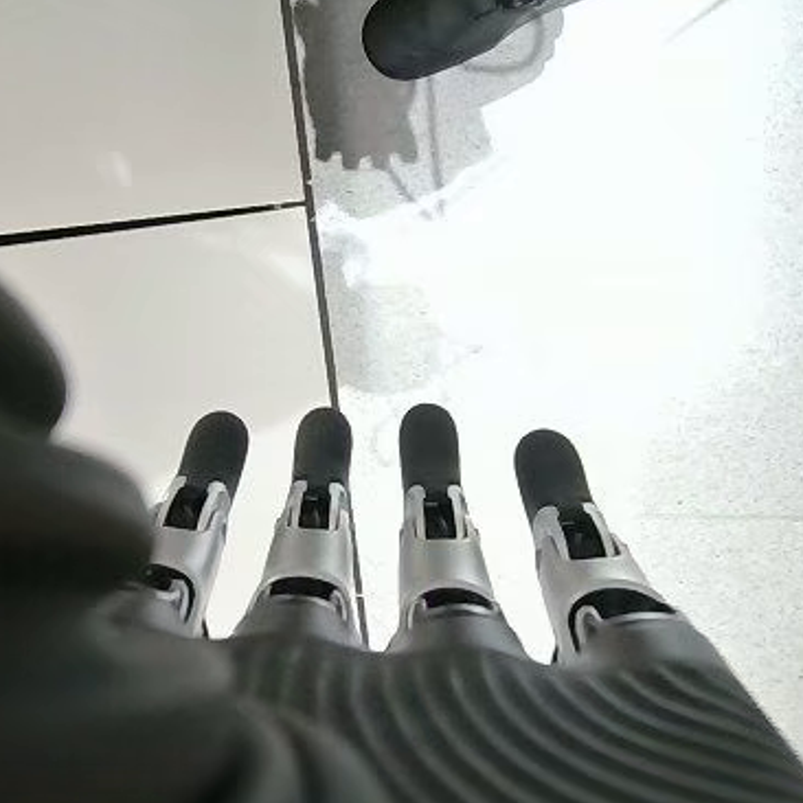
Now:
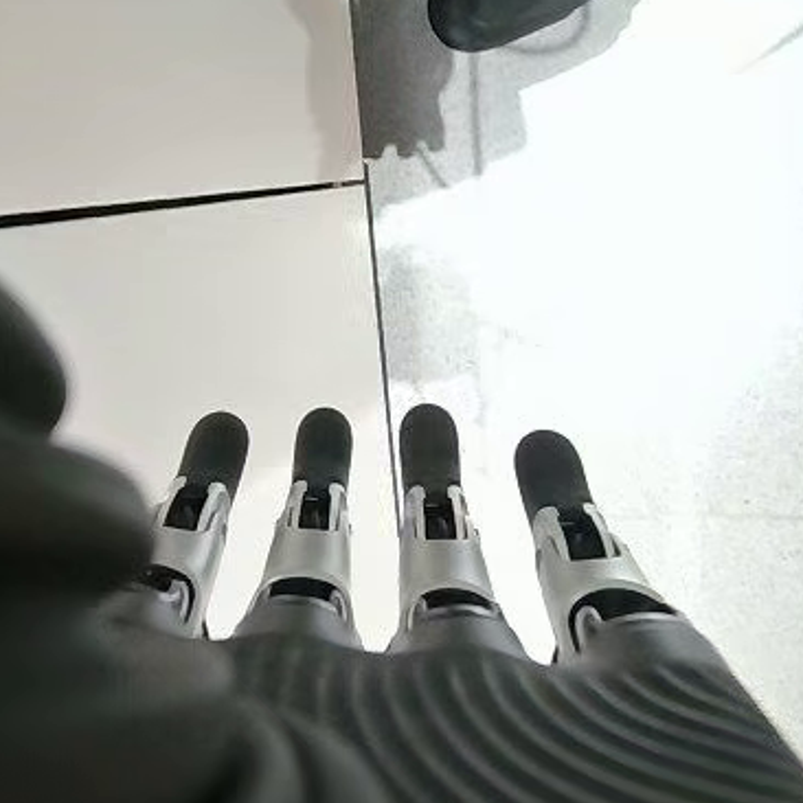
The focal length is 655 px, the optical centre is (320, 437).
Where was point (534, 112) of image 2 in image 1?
[466, 138]
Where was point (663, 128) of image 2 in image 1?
[587, 153]
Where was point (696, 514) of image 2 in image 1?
[633, 516]
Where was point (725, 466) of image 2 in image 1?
[657, 469]
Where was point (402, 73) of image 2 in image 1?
[342, 101]
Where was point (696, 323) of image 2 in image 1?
[624, 335]
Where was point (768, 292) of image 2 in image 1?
[689, 305]
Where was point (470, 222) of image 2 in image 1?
[411, 242]
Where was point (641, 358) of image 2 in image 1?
[575, 369]
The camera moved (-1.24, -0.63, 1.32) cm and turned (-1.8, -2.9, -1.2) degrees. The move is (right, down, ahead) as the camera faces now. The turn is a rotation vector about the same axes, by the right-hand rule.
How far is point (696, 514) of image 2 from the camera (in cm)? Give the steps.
In image 1: (633, 516)
Lens distortion: small
With the camera's turn undone = (633, 516) rotated by (1.8, 2.9, 1.2) degrees = (672, 504)
Shift in x = 672 - 696 = -24 px
Pixels from centre = 672 - 320 = 352 px
Depth = (focal length * move right - pixels from centre * move ahead) / shift = (655 * (-1.24) - 352 * 1.32) / (-24) = (-812.2 - 464.64) / (-24) = -1276.84 / (-24) = 53.2 cm
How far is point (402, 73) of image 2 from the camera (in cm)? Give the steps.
In image 1: (342, 101)
Lens distortion: small
With the camera's turn undone = (342, 101) rotated by (1.8, 2.9, 1.2) degrees = (383, 74)
Shift in x = 383 - 402 = -19 px
Pixels from centre = 383 - 320 = 63 px
Depth = (focal length * move right - pixels from centre * move ahead) / shift = (655 * (-1.24) - 63 * 1.32) / (-19) = (-812.2 - 83.16) / (-19) = -895.36 / (-19) = 47.1 cm
